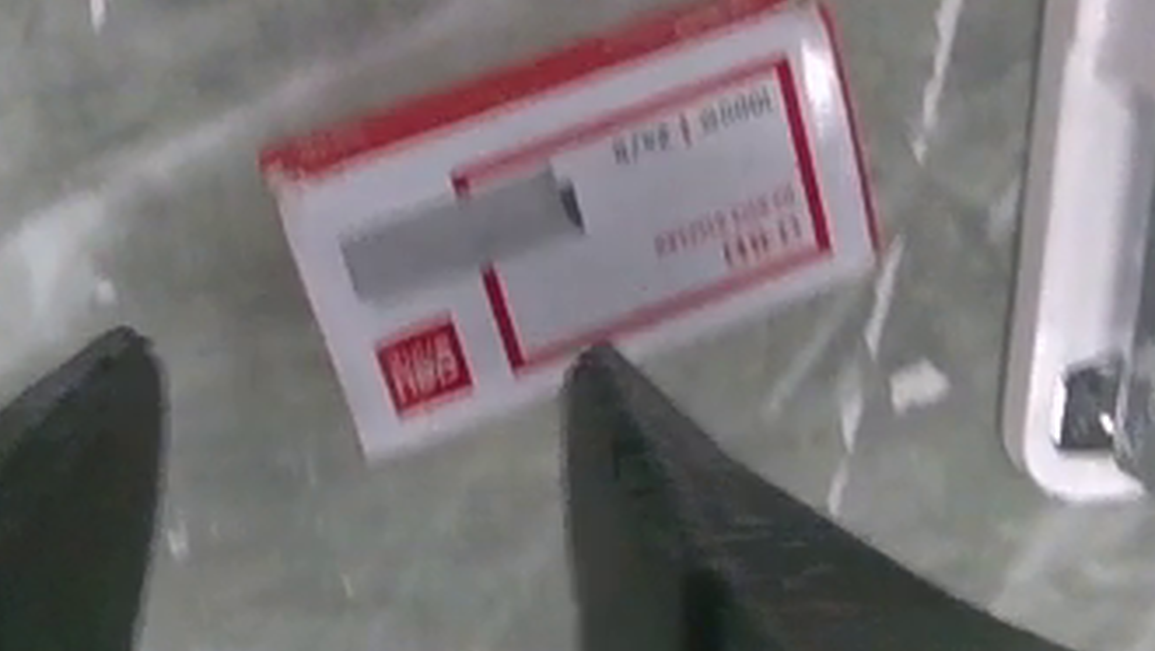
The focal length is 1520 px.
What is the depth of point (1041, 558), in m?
0.229
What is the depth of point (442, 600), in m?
0.208
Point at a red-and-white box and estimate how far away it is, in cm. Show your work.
Position in the image: (614, 194)
Opposite edges: (312, 307), (852, 113)
Apparent span = √((852 − 312)² + (307 − 113)²) = 574 px
True span ≈ 7.0 cm
Distance from the camera = focal length × true span ÷ apparent span = 1520 × 7.0 ÷ 574 = 18.5 cm
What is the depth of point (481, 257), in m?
0.179
